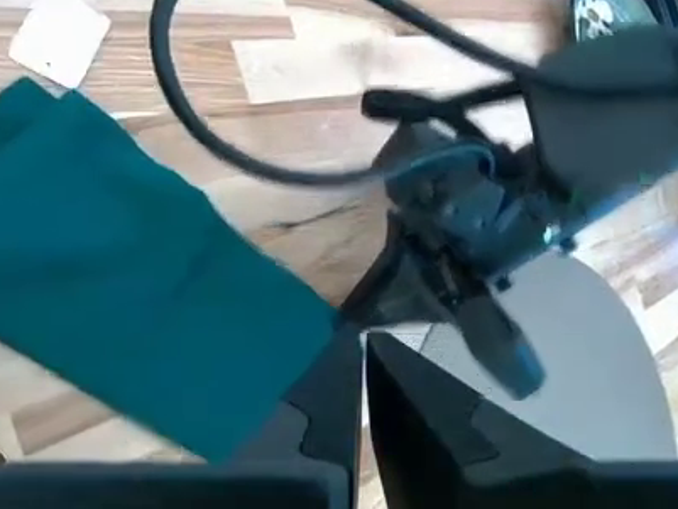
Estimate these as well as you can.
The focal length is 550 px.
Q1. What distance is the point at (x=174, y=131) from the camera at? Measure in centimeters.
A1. About 32.0 cm.

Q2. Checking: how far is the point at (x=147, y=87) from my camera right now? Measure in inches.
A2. Estimated at 12.4 in.

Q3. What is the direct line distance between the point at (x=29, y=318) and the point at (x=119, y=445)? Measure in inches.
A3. Approximately 3.0 in.

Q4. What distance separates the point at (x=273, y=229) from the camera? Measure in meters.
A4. Depth: 0.345 m.

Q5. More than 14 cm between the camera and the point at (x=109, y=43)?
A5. yes

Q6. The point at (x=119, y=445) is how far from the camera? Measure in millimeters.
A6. Close to 271 mm.

